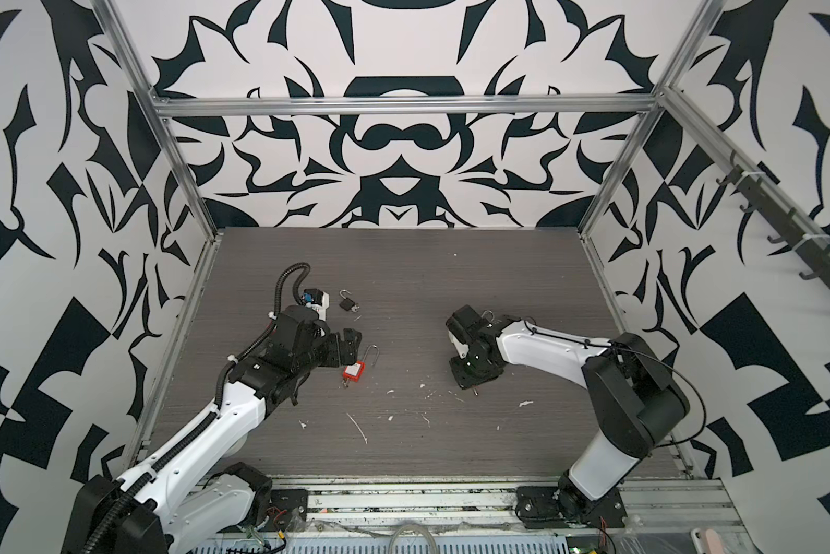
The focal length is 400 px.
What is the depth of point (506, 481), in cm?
80.6
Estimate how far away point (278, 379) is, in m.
0.57
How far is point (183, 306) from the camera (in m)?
1.13
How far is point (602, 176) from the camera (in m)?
1.15
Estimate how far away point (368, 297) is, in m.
1.09
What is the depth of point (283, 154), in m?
1.09
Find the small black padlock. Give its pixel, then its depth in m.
(347, 303), 1.066 m
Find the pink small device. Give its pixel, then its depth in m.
(708, 544), 0.689 m
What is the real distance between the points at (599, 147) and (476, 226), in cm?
40.3
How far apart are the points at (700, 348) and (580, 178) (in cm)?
56.3
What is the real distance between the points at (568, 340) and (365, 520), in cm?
50.9
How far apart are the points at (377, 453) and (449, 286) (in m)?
0.52
